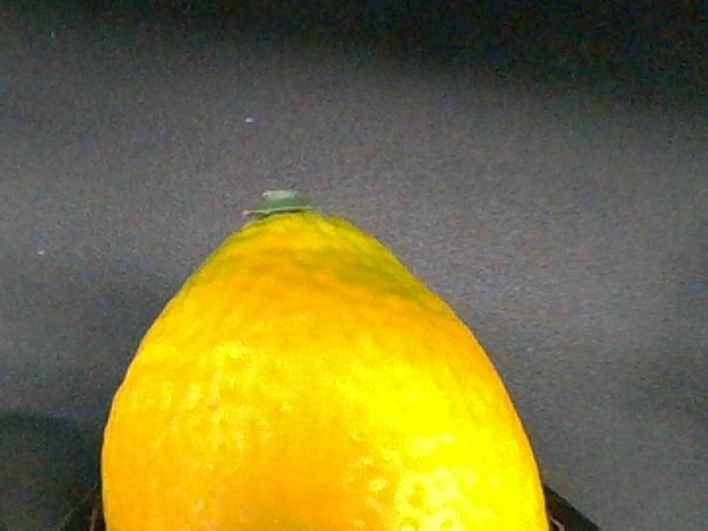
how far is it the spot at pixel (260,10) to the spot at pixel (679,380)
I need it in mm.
approximately 94 mm
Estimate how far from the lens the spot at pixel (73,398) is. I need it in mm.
approximately 128 mm
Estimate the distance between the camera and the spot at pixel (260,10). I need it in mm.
approximately 134 mm
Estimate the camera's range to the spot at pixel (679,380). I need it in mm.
approximately 138 mm
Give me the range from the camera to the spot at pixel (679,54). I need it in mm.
approximately 140 mm
